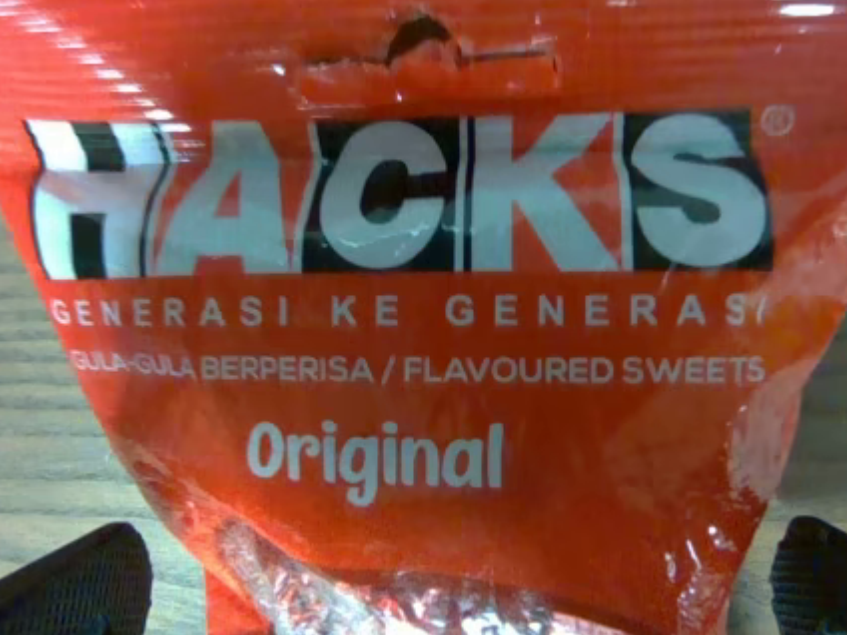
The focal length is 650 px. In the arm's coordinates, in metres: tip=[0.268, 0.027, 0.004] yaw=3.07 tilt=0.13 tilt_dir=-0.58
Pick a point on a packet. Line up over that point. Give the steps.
Packet: at (446, 218)
Spot straight below the gripper: (454, 570)
Error right in the picture ~ -0.001 m
Error up in the picture ~ 0.053 m
Picture right, in the arm's axes = (cos(yaw), sin(yaw)) = (cos(3.07), sin(3.07)) = (-0.997, 0.072)
Picture up, in the arm's axes = (-sin(yaw), cos(yaw)) = (-0.072, -0.997)
Move = error right * picture right + error up * picture up = -0.001 * (-0.997, 0.072) + 0.053 * (-0.072, -0.997) = (-0.003, -0.053) m
Goal = tip + move = (0.268, 0.027) + (-0.003, -0.053) = (0.265, -0.026) m
Distance to move = sqrt((-0.003)**2 + (-0.053)**2) = 0.053 m
Lined up before the move (within 0.02 m)? 0.053 >= 0.02, so no
